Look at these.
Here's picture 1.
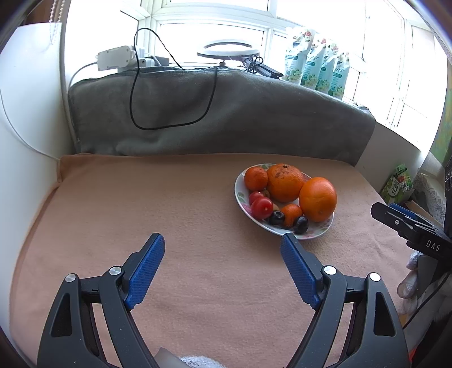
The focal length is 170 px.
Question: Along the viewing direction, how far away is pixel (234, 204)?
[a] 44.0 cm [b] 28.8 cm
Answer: [b]

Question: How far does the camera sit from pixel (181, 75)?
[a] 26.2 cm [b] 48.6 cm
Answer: [a]

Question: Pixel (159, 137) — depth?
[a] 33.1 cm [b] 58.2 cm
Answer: [a]

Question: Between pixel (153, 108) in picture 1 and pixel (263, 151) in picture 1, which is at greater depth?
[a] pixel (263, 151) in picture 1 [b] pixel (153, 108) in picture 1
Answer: [a]

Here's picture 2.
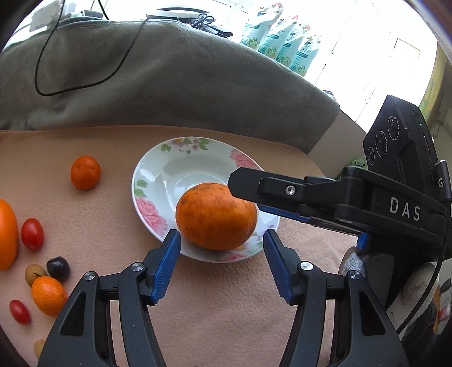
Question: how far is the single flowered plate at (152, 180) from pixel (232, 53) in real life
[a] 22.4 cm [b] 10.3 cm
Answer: [a]

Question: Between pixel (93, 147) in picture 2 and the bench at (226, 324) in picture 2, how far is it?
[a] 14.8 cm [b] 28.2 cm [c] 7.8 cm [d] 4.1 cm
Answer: [b]

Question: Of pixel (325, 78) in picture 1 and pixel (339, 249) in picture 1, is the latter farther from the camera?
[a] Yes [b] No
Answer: [b]

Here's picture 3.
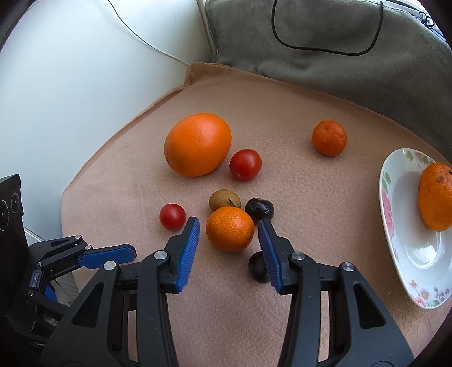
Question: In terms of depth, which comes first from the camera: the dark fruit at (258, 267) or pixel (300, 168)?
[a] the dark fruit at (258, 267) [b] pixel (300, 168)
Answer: [a]

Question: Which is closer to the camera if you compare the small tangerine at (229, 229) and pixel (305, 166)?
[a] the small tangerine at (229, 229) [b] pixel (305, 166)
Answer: [a]

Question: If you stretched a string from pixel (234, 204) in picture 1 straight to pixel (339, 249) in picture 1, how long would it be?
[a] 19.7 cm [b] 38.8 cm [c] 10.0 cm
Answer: [a]

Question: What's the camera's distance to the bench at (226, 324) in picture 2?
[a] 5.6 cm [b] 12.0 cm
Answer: [b]

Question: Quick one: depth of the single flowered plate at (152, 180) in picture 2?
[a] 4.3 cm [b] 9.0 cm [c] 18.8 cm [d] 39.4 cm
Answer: [c]

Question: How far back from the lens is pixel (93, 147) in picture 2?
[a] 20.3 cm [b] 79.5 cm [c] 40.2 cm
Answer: [a]

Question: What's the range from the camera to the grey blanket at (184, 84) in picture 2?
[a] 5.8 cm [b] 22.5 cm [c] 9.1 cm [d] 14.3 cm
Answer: [b]

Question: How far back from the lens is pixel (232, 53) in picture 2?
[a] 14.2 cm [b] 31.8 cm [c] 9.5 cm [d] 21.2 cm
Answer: [d]

